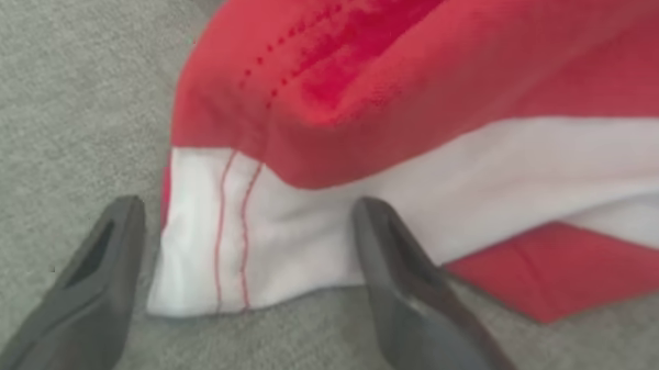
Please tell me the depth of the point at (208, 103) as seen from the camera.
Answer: It's 0.089 m away.
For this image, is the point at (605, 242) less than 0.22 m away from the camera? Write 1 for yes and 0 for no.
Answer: 1
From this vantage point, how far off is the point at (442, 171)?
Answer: It's about 0.107 m away.
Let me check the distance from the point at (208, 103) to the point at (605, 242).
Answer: Just about 0.084 m.
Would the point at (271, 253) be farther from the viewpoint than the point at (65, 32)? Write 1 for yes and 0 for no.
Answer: 0
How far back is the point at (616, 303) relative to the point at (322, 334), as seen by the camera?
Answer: Just about 0.021 m.
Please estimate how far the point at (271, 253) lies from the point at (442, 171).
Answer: Around 0.036 m, point to point.
